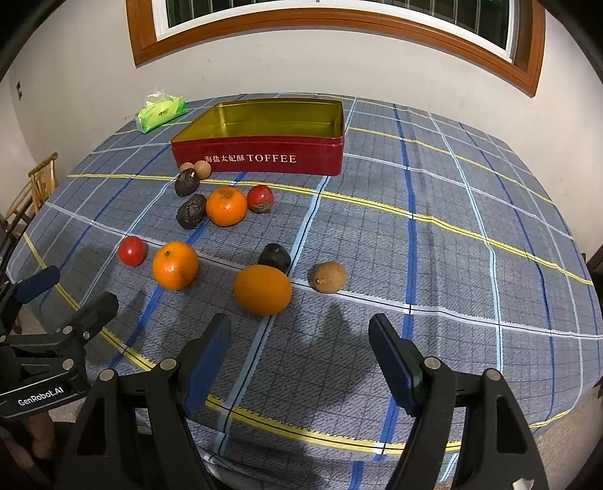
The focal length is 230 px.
### Depth estimate for the spot at (327, 105), please.
13.6 in

### Could you estimate how far the spot at (201, 360) is from the camera?
2.9 in

### How far is the spot at (139, 424) from where the picture was taken?
4.2 in

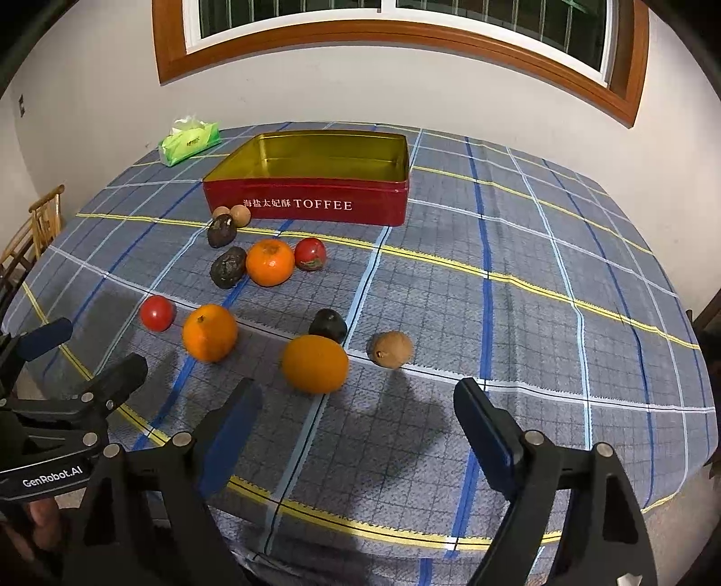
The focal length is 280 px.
### Depth estimate for the spot at (458, 105), please.
21.7 in

### Could you estimate how far the spot at (380, 457) is from the camera?
5.8 in

### How far is the spot at (469, 119) from where the picture was taken?
22.5 in

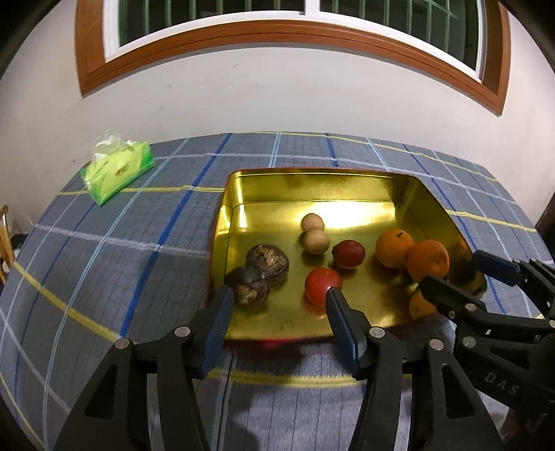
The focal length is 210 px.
### Depth estimate for the spot at (421, 242), please.
6.3 in

### Could you estimate how far the spot at (118, 159) is from the camera?
10.5 in

### How far is the spot at (214, 277) from where the picture was taken?
5.6 in

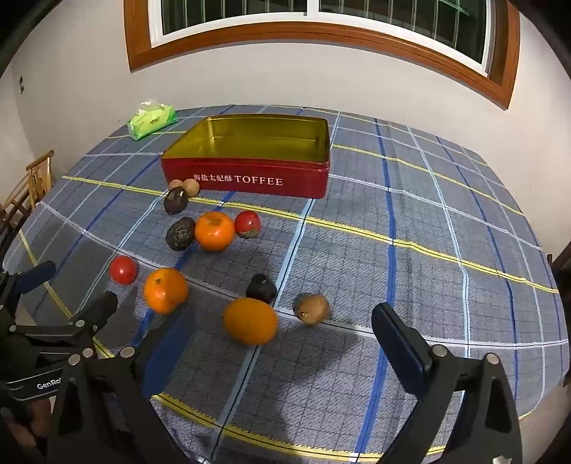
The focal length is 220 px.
### Depth estimate for the spot at (178, 70), please.
22.8 in

### Could you estimate how far the spot at (142, 146) is from the camera?
16.2 in

### How far is the spot at (185, 73) from where the picture was taken?
23.3 in

